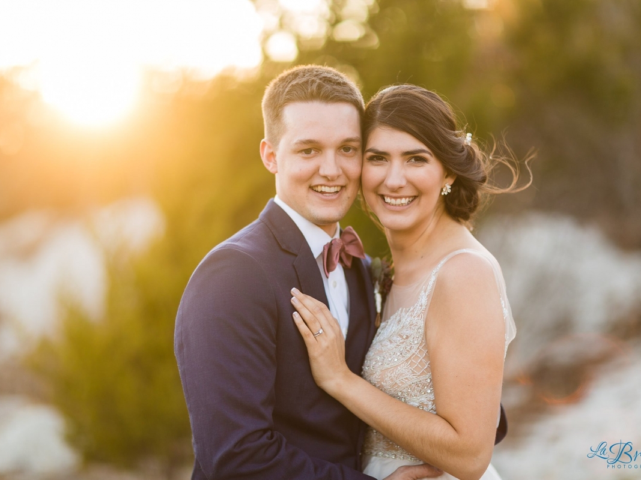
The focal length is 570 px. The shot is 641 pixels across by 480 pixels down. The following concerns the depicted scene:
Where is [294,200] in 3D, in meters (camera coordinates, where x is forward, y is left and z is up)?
(2.62, 0.12, 0.18)

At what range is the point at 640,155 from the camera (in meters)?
13.5

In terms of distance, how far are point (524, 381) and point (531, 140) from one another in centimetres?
657

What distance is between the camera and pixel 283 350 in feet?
7.29

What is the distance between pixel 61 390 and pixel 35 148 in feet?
28.6

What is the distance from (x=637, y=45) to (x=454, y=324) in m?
14.1

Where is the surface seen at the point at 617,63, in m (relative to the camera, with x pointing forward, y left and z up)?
(13.37, -7.03, 4.17)

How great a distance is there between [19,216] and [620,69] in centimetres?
1500

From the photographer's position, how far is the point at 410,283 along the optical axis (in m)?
2.71

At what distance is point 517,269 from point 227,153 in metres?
5.29

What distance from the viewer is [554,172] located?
1341cm

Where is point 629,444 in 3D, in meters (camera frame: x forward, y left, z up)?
(6.21, -3.40, -2.26)

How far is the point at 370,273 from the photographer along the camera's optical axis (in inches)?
119

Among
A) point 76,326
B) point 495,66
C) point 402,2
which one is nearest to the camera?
point 76,326

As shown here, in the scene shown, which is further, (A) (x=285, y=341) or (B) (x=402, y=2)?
(B) (x=402, y=2)

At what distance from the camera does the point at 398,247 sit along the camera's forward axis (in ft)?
9.50

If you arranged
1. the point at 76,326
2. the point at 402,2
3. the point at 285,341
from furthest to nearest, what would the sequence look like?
the point at 402,2
the point at 76,326
the point at 285,341

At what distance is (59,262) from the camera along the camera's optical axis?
11329 millimetres

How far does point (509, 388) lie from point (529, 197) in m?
3.64

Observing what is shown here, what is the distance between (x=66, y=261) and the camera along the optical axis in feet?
36.9

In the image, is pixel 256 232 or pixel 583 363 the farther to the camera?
pixel 583 363

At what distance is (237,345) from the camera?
206cm

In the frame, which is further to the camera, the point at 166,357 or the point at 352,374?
the point at 166,357
